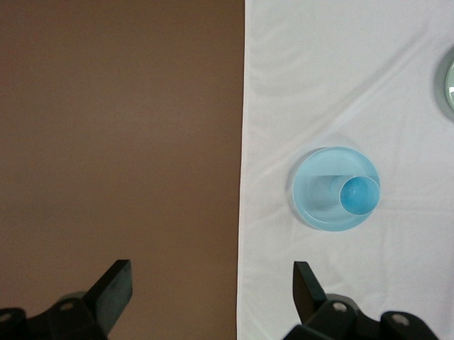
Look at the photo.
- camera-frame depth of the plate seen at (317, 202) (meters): 0.600
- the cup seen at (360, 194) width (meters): 0.097
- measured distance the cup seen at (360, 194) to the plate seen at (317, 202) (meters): 0.091
